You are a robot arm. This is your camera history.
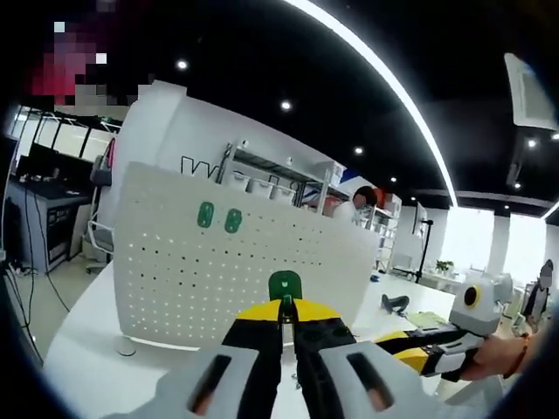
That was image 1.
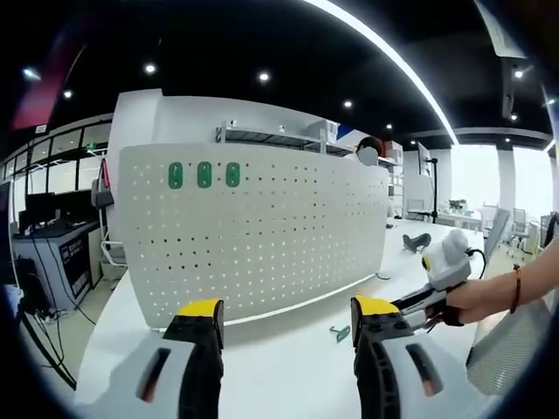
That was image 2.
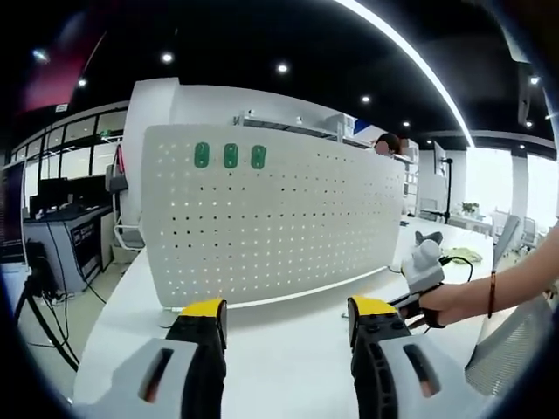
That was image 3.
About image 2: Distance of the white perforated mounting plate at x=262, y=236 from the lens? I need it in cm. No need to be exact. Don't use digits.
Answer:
thirty-six centimetres
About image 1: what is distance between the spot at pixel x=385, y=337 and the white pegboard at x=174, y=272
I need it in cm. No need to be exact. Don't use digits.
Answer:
thirty-four centimetres
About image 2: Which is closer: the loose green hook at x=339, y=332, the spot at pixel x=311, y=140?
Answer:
the loose green hook at x=339, y=332
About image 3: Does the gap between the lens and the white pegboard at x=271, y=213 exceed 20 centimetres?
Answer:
yes
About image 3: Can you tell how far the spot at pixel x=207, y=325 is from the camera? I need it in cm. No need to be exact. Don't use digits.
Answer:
seven centimetres
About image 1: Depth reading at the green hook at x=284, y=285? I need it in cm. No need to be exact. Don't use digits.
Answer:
thirteen centimetres
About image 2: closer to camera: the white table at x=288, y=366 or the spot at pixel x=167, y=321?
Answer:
the white table at x=288, y=366
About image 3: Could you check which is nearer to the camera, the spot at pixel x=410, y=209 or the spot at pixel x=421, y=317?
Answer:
the spot at pixel x=421, y=317
